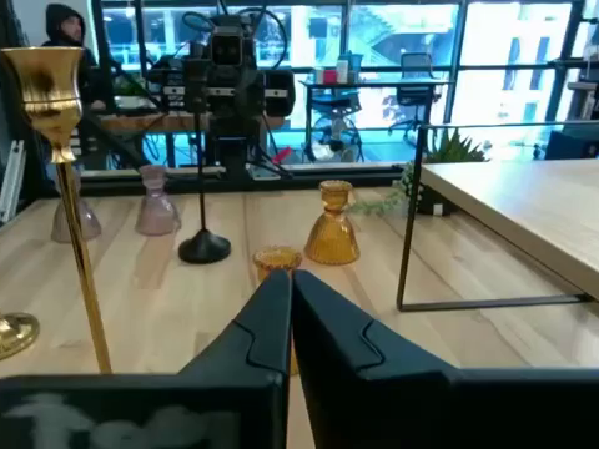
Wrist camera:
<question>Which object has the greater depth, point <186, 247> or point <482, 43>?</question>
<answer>point <482, 43></answer>
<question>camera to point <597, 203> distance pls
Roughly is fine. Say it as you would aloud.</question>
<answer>twenty-seven centimetres</answer>
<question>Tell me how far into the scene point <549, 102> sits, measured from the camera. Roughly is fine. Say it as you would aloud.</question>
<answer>four hundred thirty-five centimetres</answer>
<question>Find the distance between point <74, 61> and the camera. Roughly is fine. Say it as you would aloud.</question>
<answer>fifteen centimetres</answer>
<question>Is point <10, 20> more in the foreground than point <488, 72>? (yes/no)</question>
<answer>yes</answer>
